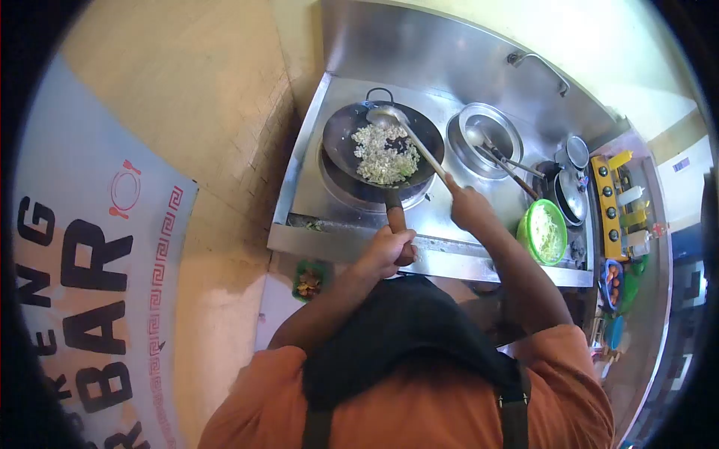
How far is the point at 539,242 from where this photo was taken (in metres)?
0.650

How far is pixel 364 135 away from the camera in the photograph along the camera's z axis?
2.343 ft

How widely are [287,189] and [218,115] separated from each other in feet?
1.104

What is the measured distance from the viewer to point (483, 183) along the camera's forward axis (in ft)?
2.590

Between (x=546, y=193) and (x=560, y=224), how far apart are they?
0.159 metres

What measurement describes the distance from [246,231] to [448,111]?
100.6cm

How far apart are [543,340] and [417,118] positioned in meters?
0.690

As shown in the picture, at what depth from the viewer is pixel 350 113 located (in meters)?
0.671

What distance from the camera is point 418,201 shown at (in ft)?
2.441

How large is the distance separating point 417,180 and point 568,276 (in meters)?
0.747

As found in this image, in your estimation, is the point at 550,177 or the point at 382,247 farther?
the point at 550,177

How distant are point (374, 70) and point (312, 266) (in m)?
0.998

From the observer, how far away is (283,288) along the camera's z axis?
1.288 m

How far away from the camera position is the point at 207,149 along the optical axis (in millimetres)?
536

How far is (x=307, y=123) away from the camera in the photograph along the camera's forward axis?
73.3cm

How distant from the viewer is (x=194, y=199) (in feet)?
1.763

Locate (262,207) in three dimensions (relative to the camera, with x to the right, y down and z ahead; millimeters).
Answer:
(-517, -91, 1054)

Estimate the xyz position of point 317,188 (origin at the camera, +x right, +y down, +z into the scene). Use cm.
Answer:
(-15.8, -11.6, 71.1)

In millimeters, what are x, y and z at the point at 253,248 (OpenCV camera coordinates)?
(-548, 112, 1020)
